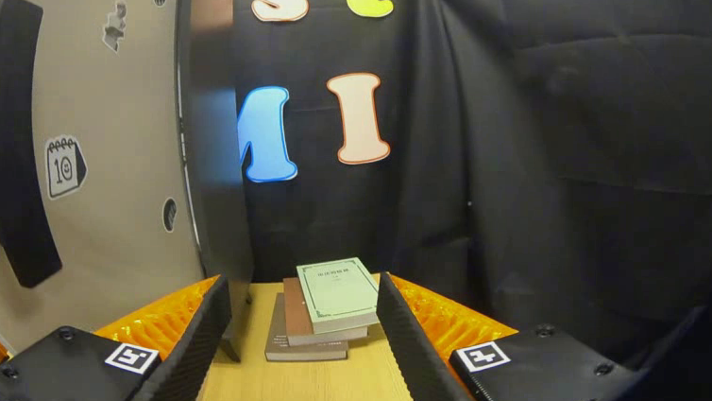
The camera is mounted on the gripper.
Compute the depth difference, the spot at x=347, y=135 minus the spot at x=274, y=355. about 13.7 in
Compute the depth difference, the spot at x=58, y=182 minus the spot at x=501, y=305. about -25.1 in
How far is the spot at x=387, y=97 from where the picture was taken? about 33.8 in
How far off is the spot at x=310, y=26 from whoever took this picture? about 29.6 in
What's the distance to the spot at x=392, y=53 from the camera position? about 32.8 in
